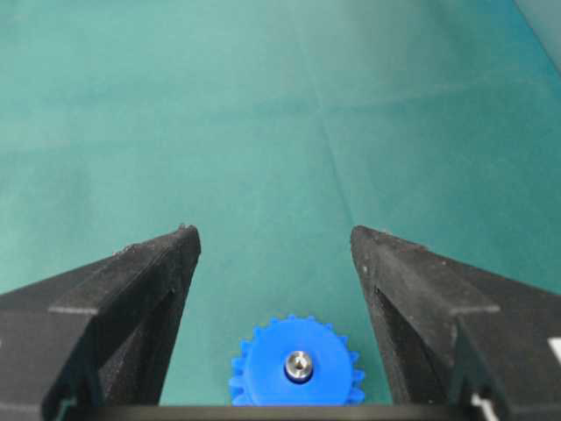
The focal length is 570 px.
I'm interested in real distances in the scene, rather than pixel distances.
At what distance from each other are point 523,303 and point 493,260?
10.24 inches

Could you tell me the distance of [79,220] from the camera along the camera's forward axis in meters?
0.342

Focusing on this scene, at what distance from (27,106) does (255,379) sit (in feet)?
0.837

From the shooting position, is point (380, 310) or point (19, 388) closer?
point (19, 388)

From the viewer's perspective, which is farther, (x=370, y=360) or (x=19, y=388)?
(x=370, y=360)

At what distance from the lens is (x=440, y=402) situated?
11.2cm

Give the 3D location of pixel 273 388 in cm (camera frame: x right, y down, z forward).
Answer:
(-0.1, 7.5, 25.1)

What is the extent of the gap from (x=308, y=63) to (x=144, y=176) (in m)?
0.147

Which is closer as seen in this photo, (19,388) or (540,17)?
(19,388)

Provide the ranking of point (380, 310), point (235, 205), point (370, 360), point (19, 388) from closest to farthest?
point (19, 388) < point (380, 310) < point (370, 360) < point (235, 205)

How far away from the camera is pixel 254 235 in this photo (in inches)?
13.37

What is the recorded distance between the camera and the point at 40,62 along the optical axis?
0.408 metres

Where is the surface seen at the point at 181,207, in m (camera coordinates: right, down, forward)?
(-0.058, -0.007, 0.349)

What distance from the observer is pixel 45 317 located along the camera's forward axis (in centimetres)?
8.6

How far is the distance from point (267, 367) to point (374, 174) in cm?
15.9

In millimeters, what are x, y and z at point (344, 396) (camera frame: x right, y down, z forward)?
(30, 78, 250)

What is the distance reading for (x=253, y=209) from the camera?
1.145ft

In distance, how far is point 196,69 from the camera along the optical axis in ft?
1.339

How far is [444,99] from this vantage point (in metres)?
0.399

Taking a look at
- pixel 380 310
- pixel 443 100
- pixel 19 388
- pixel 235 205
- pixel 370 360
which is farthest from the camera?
pixel 443 100

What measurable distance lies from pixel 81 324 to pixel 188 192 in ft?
0.894

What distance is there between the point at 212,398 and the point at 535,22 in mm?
360

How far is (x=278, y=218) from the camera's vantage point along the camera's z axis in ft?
1.136
